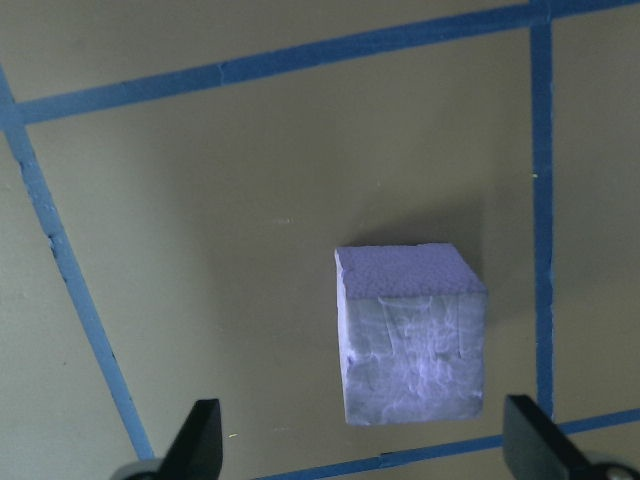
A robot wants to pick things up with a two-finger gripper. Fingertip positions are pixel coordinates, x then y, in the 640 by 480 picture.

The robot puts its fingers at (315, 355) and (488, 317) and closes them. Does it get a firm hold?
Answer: Yes

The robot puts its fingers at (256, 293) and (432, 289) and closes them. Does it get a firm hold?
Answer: No

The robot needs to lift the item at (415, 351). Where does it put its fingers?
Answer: [[318, 364], [491, 284]]

